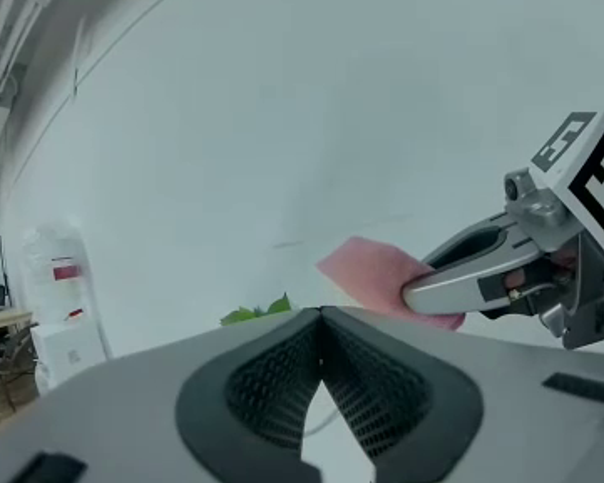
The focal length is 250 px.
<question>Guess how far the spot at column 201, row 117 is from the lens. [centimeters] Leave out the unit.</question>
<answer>66.4</answer>
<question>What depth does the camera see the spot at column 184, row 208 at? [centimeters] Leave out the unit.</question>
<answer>72.6</answer>
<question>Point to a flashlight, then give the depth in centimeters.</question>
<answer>Not in the image.</answer>
